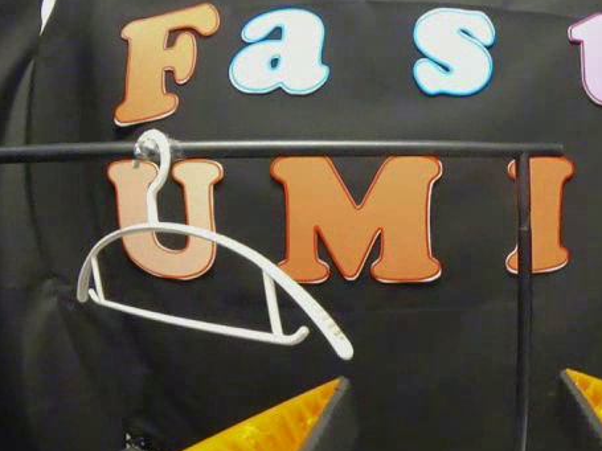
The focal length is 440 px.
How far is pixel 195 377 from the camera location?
3.738ft

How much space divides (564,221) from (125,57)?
4.181ft

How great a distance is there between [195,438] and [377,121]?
1.23 meters

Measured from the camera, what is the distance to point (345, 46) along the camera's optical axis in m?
1.00

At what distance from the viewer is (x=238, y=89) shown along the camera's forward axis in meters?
1.04

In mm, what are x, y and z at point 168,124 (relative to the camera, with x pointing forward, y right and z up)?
(1044, -360, 277)

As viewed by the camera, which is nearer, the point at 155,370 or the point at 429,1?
the point at 429,1

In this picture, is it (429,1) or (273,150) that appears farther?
(429,1)

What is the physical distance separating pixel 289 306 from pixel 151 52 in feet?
2.73

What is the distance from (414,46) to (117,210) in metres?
0.93

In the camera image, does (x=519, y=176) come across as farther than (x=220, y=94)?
No

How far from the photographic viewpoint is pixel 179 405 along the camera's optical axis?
117.7 centimetres

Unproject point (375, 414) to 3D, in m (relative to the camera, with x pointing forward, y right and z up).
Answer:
(1.035, 0.158, -0.584)

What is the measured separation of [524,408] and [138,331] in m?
1.03

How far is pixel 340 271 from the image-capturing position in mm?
992

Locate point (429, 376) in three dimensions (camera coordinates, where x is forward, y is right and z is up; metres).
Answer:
(0.986, 0.298, -0.445)

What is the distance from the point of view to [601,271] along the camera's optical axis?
0.89 m

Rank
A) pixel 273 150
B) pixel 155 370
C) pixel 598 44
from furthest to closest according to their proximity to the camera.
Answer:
pixel 155 370
pixel 598 44
pixel 273 150

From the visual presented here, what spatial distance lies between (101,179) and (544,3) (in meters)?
1.36

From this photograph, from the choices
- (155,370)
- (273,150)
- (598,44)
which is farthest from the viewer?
(155,370)

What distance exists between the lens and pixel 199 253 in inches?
41.04

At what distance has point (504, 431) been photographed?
38.18 inches

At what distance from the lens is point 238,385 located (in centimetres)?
111.1
